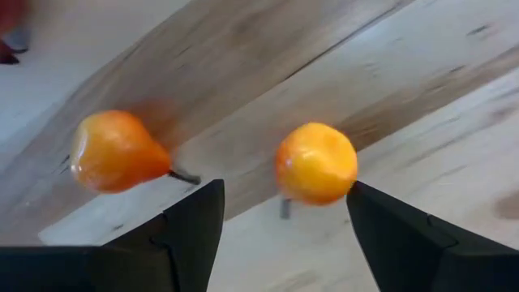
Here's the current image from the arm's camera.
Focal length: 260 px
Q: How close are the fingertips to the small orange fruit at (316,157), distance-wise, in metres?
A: 0.024 metres.
